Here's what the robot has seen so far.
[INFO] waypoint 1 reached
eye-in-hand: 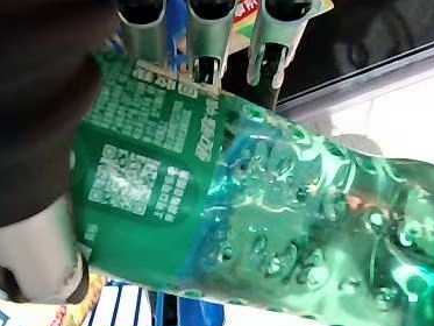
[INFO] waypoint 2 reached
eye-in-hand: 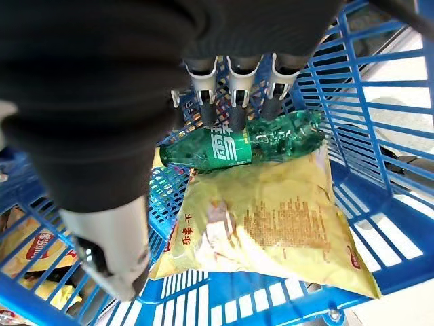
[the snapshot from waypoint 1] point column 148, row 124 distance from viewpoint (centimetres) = 10.2
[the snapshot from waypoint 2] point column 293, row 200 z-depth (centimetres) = 19.6
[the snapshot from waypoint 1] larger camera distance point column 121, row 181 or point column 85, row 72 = point column 121, row 181
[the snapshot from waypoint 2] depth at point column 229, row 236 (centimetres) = 19.5
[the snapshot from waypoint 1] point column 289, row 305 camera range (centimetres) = 11.7
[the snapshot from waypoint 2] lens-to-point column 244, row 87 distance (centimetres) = 14.2
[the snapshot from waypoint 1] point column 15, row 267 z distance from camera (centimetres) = 7.5
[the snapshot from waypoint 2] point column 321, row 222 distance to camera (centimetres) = 18.3
